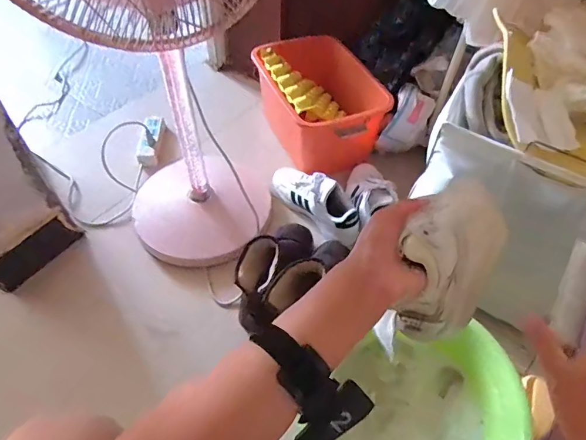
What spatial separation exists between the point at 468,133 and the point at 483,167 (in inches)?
2.35

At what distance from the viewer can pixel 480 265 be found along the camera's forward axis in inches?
15.82

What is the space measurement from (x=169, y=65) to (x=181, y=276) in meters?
0.458

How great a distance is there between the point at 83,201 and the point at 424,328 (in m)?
0.952

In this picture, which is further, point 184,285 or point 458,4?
point 184,285

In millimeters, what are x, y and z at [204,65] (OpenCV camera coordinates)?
(-303, -535, 1447)

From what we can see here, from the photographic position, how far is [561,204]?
60.3cm

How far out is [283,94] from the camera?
3.411 ft

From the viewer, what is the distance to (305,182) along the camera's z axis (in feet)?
3.371

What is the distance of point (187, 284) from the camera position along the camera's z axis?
3.127 ft

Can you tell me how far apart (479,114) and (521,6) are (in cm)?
27.8

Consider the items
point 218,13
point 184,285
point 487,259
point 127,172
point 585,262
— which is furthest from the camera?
point 127,172

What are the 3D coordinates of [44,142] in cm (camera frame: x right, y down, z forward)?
(-70.9, -22.4, 123.7)

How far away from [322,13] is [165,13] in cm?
103.2

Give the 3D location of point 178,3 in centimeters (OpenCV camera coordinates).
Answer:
(-14.4, -27.4, 52.9)

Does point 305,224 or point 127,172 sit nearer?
point 305,224

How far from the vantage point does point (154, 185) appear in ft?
3.454

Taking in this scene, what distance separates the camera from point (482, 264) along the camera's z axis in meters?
0.402

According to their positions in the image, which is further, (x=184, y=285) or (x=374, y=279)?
(x=184, y=285)

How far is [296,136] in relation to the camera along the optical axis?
106.1cm

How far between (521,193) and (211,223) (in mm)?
647

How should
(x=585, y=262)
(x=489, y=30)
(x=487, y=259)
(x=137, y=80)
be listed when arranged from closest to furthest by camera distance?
(x=585, y=262), (x=487, y=259), (x=489, y=30), (x=137, y=80)

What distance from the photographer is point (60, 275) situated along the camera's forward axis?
96.5 centimetres
